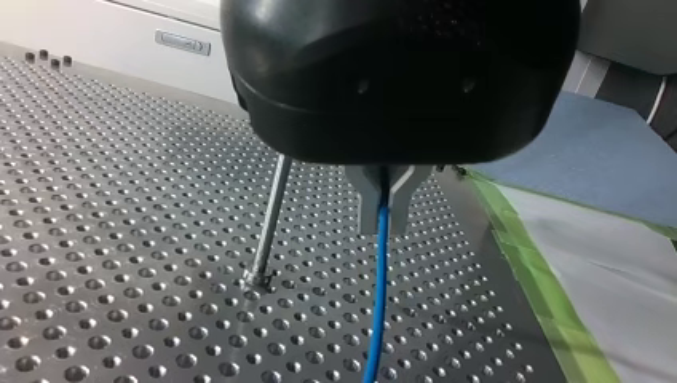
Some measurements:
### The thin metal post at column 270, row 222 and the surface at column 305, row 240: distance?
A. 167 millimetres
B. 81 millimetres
B. 81 millimetres

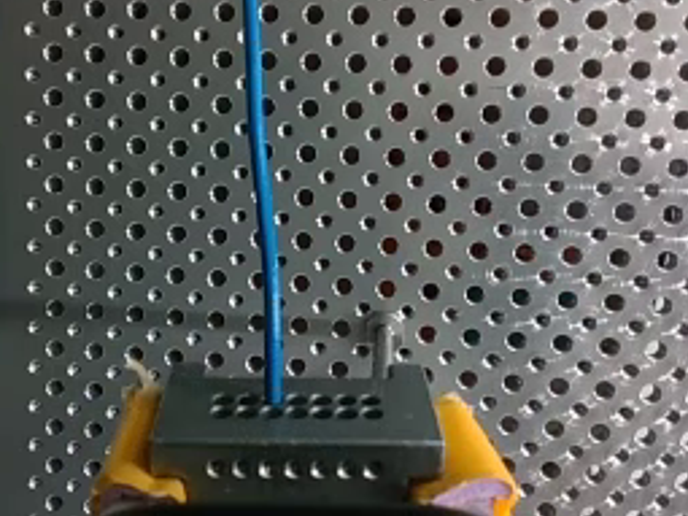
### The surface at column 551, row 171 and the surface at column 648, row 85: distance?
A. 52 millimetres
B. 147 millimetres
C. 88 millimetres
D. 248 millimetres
A. 52 millimetres

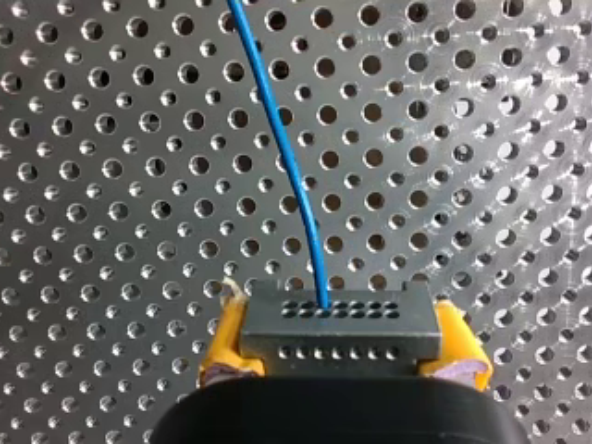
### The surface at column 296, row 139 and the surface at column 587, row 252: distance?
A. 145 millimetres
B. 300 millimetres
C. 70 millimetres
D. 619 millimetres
A. 145 millimetres

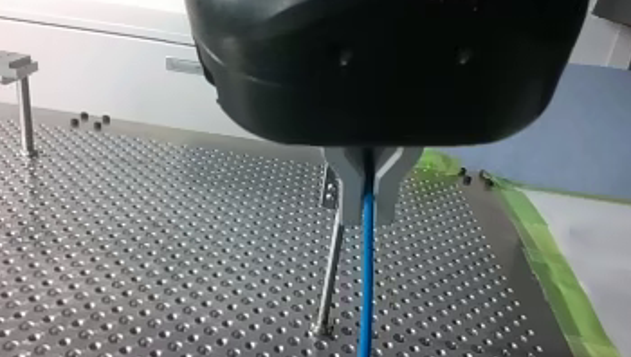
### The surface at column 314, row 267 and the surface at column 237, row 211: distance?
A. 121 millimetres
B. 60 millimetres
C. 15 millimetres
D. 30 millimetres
A. 121 millimetres

